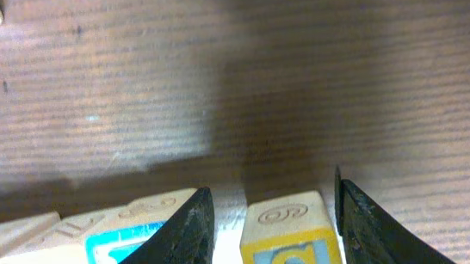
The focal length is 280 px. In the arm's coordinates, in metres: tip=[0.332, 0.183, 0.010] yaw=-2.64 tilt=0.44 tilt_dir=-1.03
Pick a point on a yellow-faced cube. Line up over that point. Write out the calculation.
Yellow-faced cube: at (287, 234)
Spot straight below the gripper: (268, 210)
Offset right in the picture ≈ 0.006 m
Offset up in the picture ≈ -0.001 m
Picture right, in the arm's axes = (cos(yaw), sin(yaw)) = (cos(-2.64), sin(-2.64)) = (-0.877, -0.481)
Picture up, in the arm's axes = (-sin(yaw), cos(yaw)) = (0.481, -0.877)
Move = offset right × picture right + offset up × picture up = 0.006 × (-0.877, -0.481) + (-0.001) × (0.481, -0.877) = (-0.006, -0.002) m
Target = tip + move = (0.332, 0.183) + (-0.006, -0.002) = (0.326, 0.181) m
Distance to move = √((-0.006)² + (-0.002)²) = 0.006 m
Already lined up (within 0.02 m)? 0.006 < 0.02, so yes
